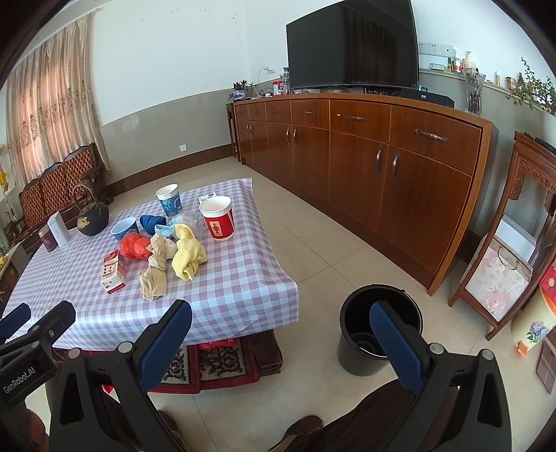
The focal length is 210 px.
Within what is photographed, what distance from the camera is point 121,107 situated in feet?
5.497

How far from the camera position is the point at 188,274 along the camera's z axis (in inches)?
13.30

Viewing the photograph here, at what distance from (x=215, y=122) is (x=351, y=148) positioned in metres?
2.197

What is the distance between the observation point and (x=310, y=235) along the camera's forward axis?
1197mm

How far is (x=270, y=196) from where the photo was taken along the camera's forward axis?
1627mm

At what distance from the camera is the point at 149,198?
6.345ft

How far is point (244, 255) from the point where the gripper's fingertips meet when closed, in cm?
28.4

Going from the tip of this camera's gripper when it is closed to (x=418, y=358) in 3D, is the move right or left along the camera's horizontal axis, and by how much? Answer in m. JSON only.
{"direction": "right", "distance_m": 0.052}

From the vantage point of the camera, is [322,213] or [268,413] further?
[322,213]

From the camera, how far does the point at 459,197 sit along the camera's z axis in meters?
0.540

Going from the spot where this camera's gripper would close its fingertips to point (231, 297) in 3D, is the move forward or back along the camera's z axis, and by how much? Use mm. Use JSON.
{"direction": "forward", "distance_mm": 202}

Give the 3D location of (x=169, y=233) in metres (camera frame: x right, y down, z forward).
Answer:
(-0.253, -0.015, 0.441)

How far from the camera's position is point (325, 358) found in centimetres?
63.4

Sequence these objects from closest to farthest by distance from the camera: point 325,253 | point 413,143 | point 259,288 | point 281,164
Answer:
point 259,288
point 413,143
point 325,253
point 281,164

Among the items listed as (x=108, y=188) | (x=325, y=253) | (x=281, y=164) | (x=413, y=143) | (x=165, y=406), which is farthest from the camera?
(x=108, y=188)

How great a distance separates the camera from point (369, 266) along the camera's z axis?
0.962 m

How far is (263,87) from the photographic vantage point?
192.9cm

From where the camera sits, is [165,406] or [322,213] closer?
[165,406]

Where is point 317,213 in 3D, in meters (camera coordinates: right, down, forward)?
(0.245, -0.172, 1.383)

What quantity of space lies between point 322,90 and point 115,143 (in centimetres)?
245.5

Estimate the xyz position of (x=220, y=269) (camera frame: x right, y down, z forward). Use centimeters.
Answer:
(-11.0, 5.5, 38.0)

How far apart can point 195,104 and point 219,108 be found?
1.070ft

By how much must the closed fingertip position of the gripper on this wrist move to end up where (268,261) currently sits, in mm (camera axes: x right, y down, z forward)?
(-25, 6, 283)

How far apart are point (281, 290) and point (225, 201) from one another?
0.214 metres

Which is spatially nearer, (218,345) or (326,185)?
(218,345)

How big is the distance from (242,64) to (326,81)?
1.789 m

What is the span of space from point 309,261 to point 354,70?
1.173 meters
